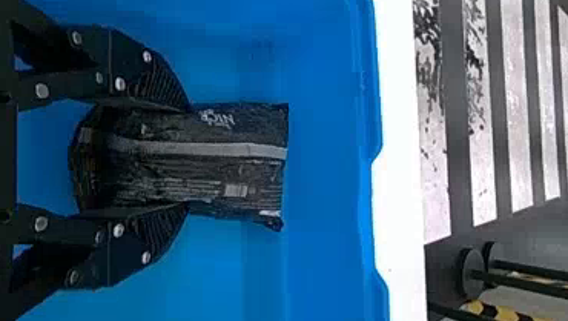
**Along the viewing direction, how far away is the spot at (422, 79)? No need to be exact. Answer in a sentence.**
The spot at (422, 79) has a depth from the camera of 72 inches.

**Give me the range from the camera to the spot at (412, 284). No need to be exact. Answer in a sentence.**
From the lens, the spot at (412, 284) is about 14 inches away.

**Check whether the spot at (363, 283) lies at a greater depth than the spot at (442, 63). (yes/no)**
no

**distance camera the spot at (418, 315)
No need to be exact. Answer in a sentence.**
From the lens, the spot at (418, 315) is about 15 inches away.

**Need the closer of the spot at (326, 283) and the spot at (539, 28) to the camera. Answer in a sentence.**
Between the spot at (326, 283) and the spot at (539, 28), the one that comes first in depth is the spot at (326, 283).

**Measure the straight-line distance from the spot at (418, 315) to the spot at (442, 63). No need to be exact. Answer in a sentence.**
The Euclidean distance from the spot at (418, 315) to the spot at (442, 63) measures 78 inches.

